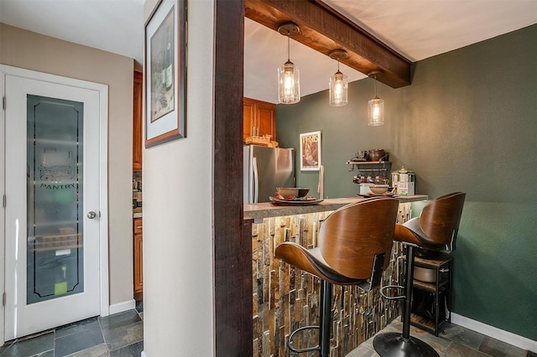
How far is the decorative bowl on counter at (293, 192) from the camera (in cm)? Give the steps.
Edges: (276, 192), (308, 192)
Real size ~ 19.8 cm
Apparent size = 308 - 276 = 32 px
Focal length ~ 270 px
Distance from the camera = focal length * real size / apparent size = 270 * 19.8 / 32 = 167.1 cm
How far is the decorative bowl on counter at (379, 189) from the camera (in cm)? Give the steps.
Edges: (369, 189), (388, 189)
Real size ~ 15.6 cm
Apparent size = 388 - 369 = 19 px
Distance from the camera = focal length * real size / apparent size = 270 * 15.6 / 19 = 221.7 cm
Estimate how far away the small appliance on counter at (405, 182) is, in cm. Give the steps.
Edges: (403, 166), (403, 195)
Real size ~ 29.5 cm
Apparent size = 195 - 166 = 29 px
Distance from the camera = focal length * real size / apparent size = 270 * 29.5 / 29 = 274.7 cm
